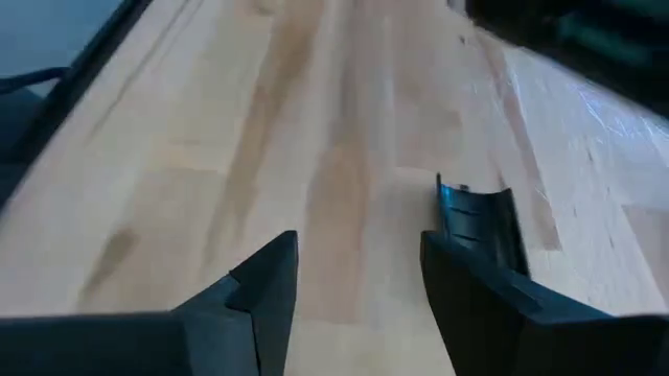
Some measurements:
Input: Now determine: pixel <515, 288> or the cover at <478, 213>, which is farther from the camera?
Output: The cover at <478, 213>.
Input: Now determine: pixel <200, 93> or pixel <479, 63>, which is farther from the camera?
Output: Pixel <479, 63>.
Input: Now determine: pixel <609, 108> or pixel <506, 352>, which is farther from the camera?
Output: Pixel <609, 108>.
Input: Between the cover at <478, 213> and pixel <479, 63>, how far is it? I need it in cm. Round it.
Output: 13 cm.
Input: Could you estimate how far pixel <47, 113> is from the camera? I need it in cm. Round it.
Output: 19 cm.
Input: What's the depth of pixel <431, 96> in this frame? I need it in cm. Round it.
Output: 22 cm.
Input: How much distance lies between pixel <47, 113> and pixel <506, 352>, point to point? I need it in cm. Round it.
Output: 24 cm.
